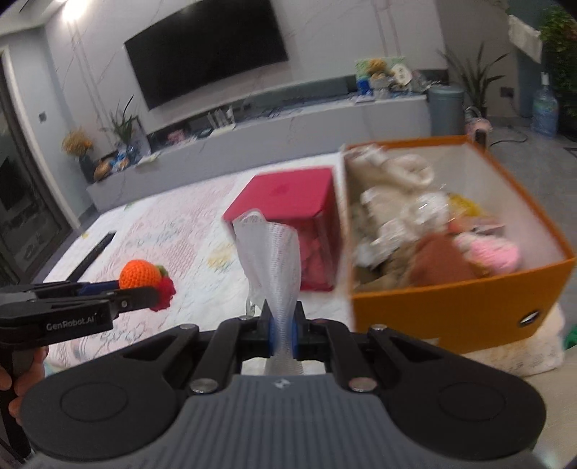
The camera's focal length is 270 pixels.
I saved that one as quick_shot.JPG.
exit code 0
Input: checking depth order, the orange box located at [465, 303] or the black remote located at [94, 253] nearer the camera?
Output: The orange box is closest.
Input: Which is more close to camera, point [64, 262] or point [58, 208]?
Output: It's point [64, 262].
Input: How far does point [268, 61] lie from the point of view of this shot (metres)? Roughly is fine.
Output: Somewhere near 1.5 m.
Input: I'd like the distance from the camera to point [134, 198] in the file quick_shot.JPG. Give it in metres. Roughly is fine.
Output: Roughly 2.1 m from the viewpoint.
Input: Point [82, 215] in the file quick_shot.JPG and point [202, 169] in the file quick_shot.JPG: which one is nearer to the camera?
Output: Point [202, 169] in the file quick_shot.JPG is closest.
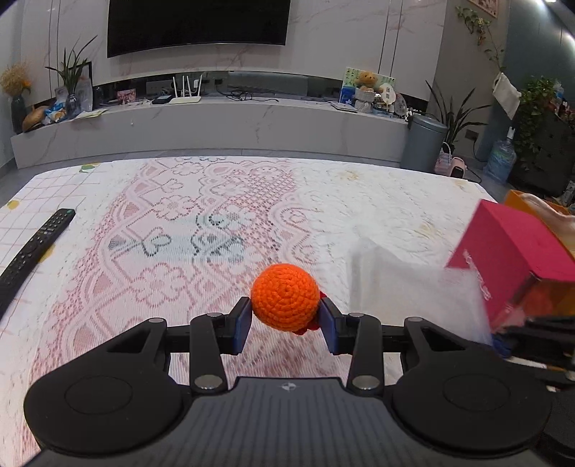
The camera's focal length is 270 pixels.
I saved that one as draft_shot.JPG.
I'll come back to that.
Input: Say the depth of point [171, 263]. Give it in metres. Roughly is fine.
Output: The camera is 0.3 m from point [171, 263].
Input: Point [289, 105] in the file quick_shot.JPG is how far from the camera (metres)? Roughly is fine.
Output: Roughly 1.8 m.
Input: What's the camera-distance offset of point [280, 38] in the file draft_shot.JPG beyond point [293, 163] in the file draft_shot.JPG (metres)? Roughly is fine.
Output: Estimated 0.8 m.
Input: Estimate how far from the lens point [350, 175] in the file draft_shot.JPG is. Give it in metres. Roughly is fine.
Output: Somewhere near 0.5 m.
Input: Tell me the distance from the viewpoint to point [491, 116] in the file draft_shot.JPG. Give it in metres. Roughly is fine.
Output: The depth is 1.7 m.
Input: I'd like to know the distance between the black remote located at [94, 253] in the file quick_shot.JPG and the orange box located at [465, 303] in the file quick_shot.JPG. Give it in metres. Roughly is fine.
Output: roughly 0.8 m
